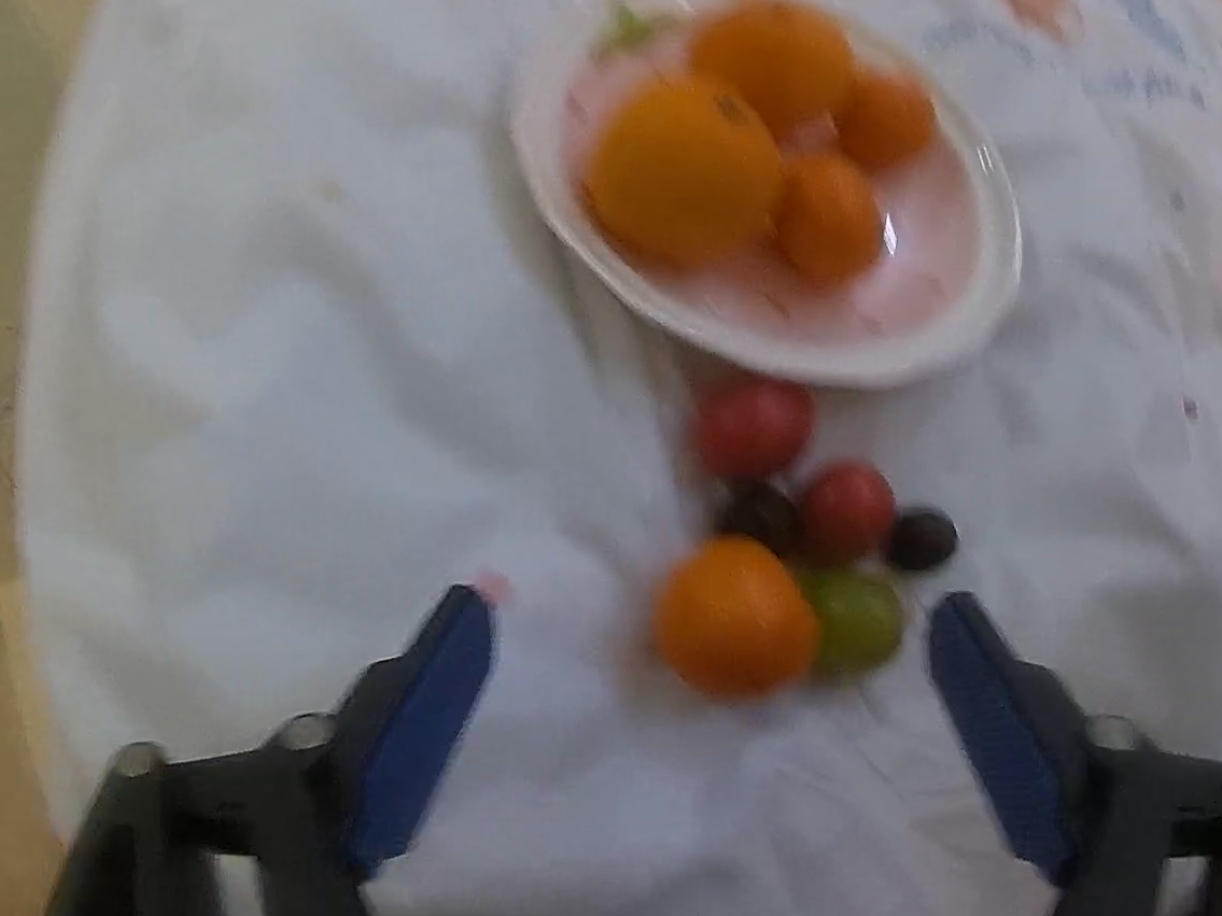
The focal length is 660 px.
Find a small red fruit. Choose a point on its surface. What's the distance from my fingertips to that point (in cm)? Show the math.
Where the fingertips would meet: at (707, 596), depth: about 13.1 cm
Small red fruit: at (851, 502), depth: about 18.7 cm
Ahead = object depth - fingertip depth = 18.7 - 13.1 = 5.6 cm
Right of the fingertips: about 4.1 cm
Down from the fingertips: about -1.2 cm
Straight-line distance = sqrt(ahead^2 + right^2 + down^2) = sqrt(5.6^2 + 4.1^2 + (-1.2)^2) = 7.0 cm
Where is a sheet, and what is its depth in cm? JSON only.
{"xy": [324, 380], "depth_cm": 15.9}
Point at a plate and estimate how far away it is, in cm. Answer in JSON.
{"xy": [946, 278], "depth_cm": 24.0}
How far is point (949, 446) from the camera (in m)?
0.224
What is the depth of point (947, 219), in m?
0.255
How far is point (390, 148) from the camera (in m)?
0.187
